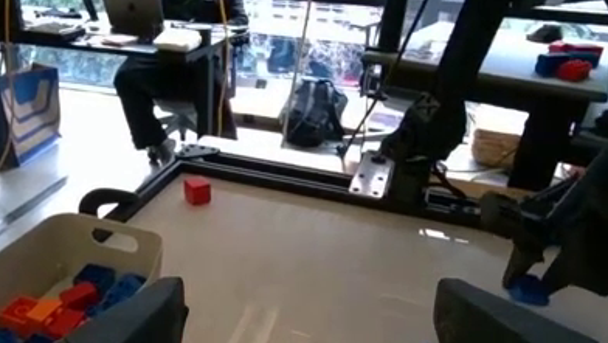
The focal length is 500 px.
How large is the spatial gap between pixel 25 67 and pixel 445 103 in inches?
110.42

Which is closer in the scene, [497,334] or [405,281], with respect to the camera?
[497,334]

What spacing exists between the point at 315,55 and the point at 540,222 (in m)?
3.144

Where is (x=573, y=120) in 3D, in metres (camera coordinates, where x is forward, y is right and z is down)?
(0.983, 0.488, -0.090)

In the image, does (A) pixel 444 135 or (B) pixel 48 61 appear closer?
(A) pixel 444 135

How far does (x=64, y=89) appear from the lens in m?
3.635

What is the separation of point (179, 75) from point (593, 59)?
1.695 metres

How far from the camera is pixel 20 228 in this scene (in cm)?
212.6

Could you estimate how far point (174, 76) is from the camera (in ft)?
7.599

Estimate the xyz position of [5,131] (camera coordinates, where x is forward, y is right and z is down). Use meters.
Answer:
(2.656, -1.664, -0.230)

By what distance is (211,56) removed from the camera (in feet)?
7.399

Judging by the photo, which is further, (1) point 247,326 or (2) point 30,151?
(2) point 30,151

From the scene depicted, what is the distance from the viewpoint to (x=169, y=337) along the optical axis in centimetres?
9.0

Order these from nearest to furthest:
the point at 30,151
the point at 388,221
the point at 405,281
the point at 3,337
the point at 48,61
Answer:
the point at 3,337 < the point at 405,281 < the point at 388,221 < the point at 30,151 < the point at 48,61

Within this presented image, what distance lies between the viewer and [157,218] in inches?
26.92

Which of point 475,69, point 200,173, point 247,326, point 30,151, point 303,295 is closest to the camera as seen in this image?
point 247,326

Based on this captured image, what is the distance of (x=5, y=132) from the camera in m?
2.659

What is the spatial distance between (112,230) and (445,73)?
0.448 metres

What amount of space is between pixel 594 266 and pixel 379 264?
0.237m

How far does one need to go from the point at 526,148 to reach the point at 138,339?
105.6cm

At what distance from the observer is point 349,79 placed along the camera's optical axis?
11.701 ft

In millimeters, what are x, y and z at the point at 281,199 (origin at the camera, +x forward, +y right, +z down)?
(768, -36, 43)

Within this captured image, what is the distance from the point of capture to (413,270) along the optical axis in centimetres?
63.2
